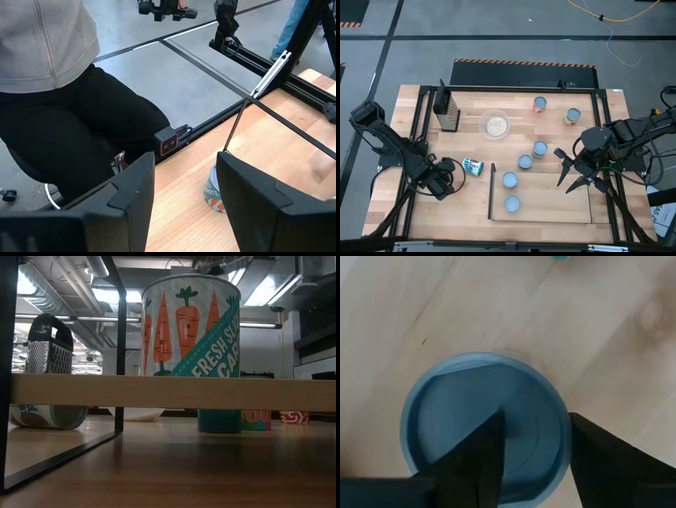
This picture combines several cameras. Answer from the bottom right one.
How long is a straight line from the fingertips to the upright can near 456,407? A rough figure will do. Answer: 3 cm.
